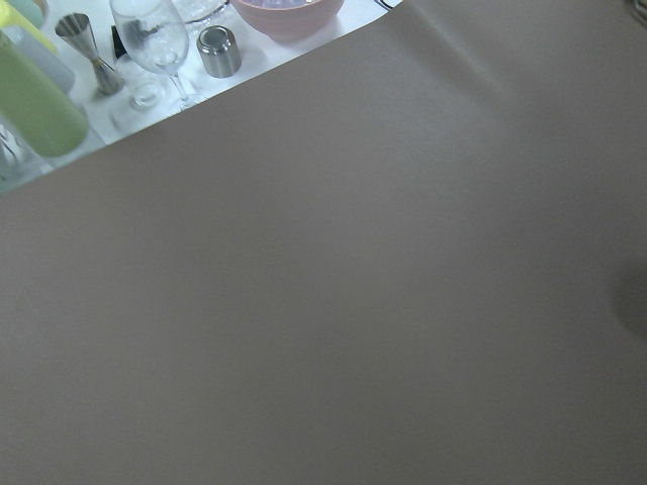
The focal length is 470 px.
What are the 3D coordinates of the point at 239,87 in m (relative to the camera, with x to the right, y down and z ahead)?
(-0.104, -0.193, 0.574)

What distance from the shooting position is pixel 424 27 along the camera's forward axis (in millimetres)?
594

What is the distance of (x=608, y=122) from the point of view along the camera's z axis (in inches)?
20.42

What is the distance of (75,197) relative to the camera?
1.729 feet

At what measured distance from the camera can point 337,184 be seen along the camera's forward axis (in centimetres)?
51.0

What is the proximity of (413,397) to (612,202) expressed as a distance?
0.286 metres

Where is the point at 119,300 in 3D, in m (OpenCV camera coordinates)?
(-0.206, 0.056, 0.474)

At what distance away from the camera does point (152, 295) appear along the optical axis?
0.473 metres

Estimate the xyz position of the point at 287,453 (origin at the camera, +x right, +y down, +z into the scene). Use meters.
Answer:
(-0.031, 0.180, 0.406)

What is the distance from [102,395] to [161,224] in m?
0.178

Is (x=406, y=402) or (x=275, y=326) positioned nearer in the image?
(x=406, y=402)

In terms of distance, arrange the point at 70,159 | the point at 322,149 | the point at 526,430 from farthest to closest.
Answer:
the point at 70,159, the point at 322,149, the point at 526,430

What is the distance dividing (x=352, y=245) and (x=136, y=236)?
229mm

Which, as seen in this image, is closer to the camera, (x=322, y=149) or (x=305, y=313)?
(x=305, y=313)

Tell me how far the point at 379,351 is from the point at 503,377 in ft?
0.367

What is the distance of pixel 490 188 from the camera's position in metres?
0.496

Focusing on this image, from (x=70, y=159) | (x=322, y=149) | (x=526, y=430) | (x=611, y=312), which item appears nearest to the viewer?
(x=526, y=430)

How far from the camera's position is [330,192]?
50.7cm

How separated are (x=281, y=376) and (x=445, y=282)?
0.180m

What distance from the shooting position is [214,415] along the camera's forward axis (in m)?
0.423

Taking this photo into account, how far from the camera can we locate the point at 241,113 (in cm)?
55.8

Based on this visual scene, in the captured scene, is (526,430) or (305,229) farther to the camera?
(305,229)

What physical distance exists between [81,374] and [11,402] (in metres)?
0.068
